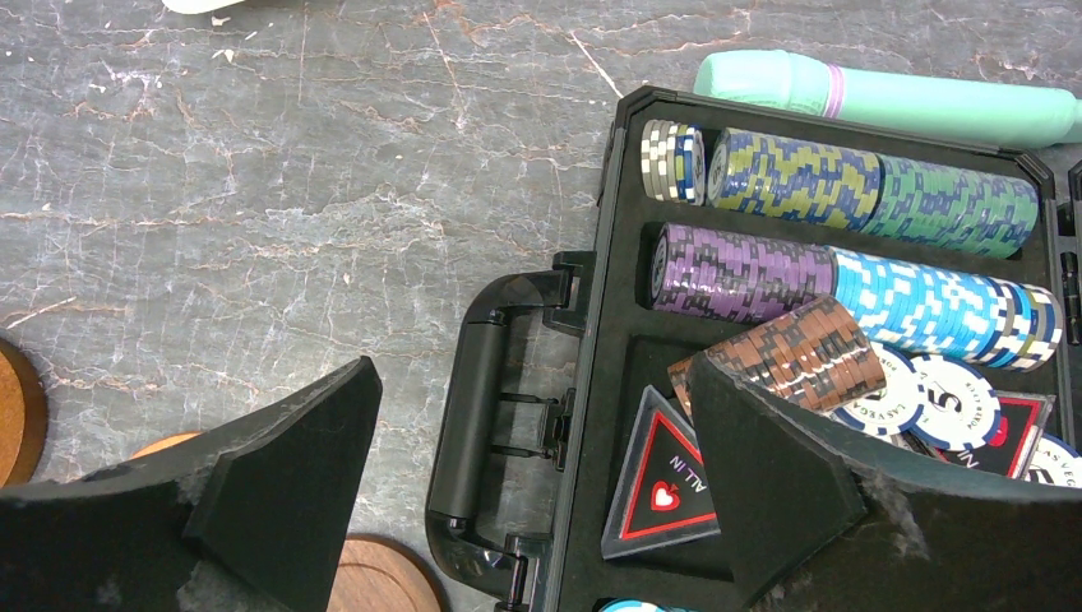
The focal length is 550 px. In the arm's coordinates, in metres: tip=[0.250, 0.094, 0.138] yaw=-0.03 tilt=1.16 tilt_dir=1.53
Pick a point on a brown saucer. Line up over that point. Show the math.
Brown saucer: at (24, 415)
Where the gripper would land: (528, 410)
Gap right in the picture ≈ -0.237 m
Gap up in the picture ≈ -0.003 m
Picture right, in the arm's axes = (cos(yaw), sin(yaw)) = (cos(-0.03), sin(-0.03)) = (1.000, -0.030)
Picture up, in the arm's axes = (-sin(yaw), cos(yaw)) = (0.030, 1.000)
Move = gap right · picture right + gap up · picture up = -0.237 · (1.000, -0.030) + (-0.003) · (0.030, 1.000) = (-0.237, 0.004) m
New position = tip + move = (0.250, 0.094) + (-0.237, 0.004) = (0.013, 0.098) m
Length of the move = √((-0.237)² + 0.004²) = 0.237 m
Already lined up (within 0.02 m)? 0.237 ≥ 0.02, so no
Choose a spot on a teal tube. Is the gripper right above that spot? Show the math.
Teal tube: at (1004, 115)
Where the gripper would land: (528, 410)
Gap right in the picture ≈ 0.255 m
Gap up in the picture ≈ 0.154 m
Picture right, in the arm's axes = (cos(yaw), sin(yaw)) = (cos(-0.03), sin(-0.03)) = (1.000, -0.030)
Picture up, in the arm's axes = (-sin(yaw), cos(yaw)) = (0.030, 1.000)
Move = gap right · picture right + gap up · picture up = 0.255 · (1.000, -0.030) + 0.154 · (0.030, 1.000) = (0.260, 0.146) m
New position = tip + move = (0.250, 0.094) + (0.260, 0.146) = (0.510, 0.240) m
Length of the move = √(0.260² + 0.146²) = 0.298 m
Lined up (within 0.02 m)? 0.298 ≥ 0.02, so no
